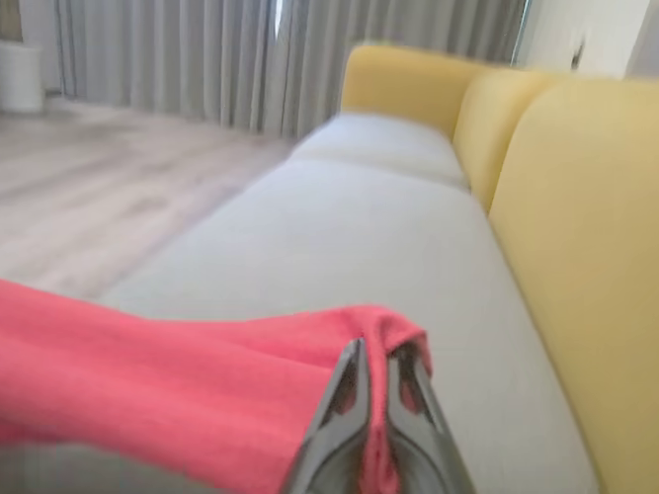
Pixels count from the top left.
Prompt: Depth check: which is nearer the camera, the sofa seat seen at (353, 245) or point (214, 172)?
Response: The sofa seat seen at (353, 245) is closer.

Prompt: What distance separates the sofa seat seen at (353, 245) from point (214, 172)? A rough figure will do.
Response: That's roughly 1.8 m.

Prompt: Which one's nearer, point (61, 232) or point (185, 47)?
Response: The nearer one is point (61, 232).

Prompt: depth from camera for point (82, 197)
A rough figure will do.
Response: Depth: 1.8 m.

Prompt: Guess how far point (571, 334) is from the lens. A rough figure will do.
Response: I'd estimate 0.6 m.

Prompt: So which is further, point (51, 44) or point (617, 56)?
Response: Point (51, 44) sits farther back.

